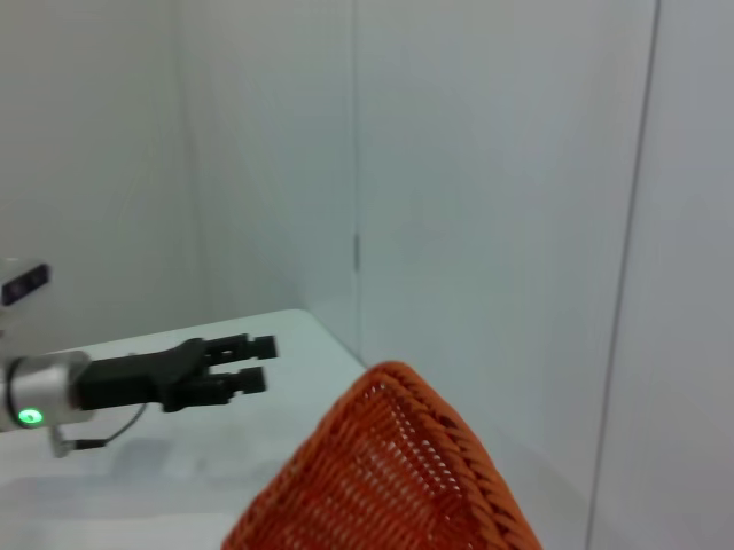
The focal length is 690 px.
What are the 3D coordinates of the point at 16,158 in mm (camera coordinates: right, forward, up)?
(-611, 1197, 202)

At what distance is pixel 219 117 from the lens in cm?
122.6

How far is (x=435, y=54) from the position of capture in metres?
0.62

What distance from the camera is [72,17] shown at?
1.16 meters

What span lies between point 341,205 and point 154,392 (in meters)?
0.39

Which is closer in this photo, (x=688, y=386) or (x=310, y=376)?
(x=688, y=386)

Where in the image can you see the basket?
(390, 482)

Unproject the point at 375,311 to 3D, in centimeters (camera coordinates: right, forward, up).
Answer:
(0.1, 80.6, -4.0)

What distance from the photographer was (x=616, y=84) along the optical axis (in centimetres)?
44.1

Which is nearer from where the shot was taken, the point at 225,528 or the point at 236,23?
the point at 225,528

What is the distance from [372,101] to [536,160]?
265mm

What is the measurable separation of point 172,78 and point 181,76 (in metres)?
0.02

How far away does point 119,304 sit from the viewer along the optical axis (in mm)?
1381

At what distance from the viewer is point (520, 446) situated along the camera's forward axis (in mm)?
587

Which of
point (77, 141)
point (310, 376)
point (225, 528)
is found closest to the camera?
point (225, 528)

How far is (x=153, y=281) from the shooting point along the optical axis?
139.8 centimetres

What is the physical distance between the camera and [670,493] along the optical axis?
0.45 m

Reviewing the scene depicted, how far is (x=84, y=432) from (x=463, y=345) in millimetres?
403
